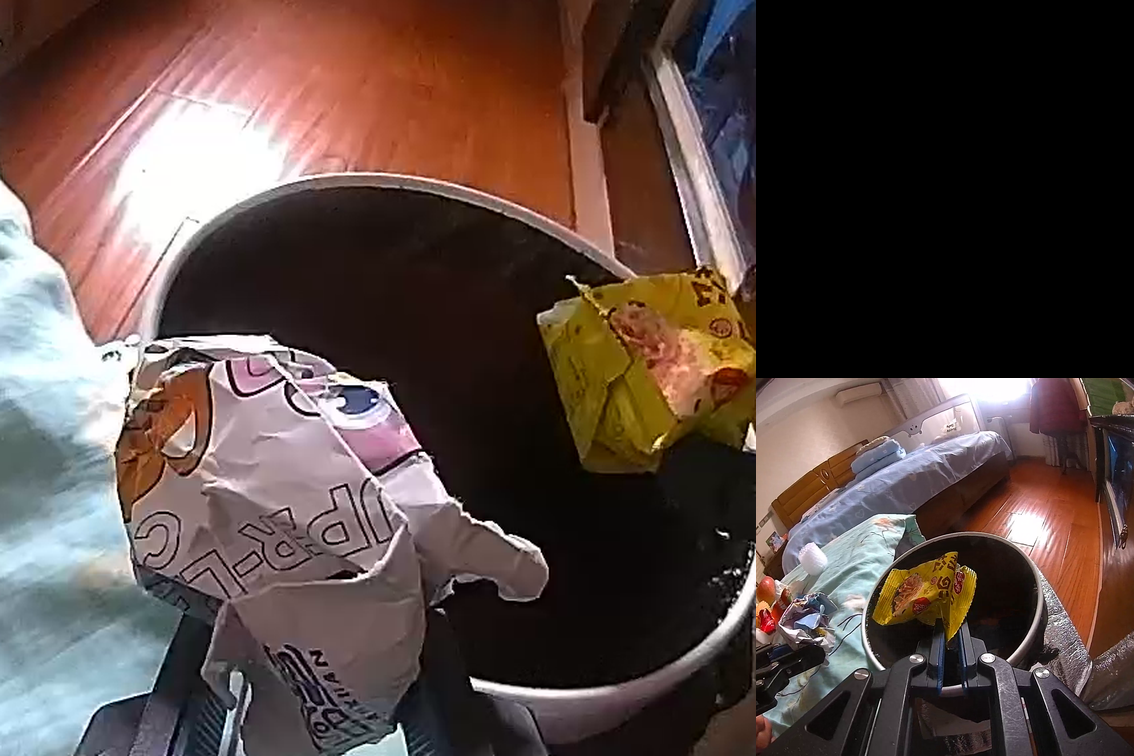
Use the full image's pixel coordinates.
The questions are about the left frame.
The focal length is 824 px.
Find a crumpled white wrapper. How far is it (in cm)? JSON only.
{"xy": [292, 539], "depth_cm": 9.3}
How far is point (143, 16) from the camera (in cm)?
134.0
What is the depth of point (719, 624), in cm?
19.6
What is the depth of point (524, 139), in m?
1.346
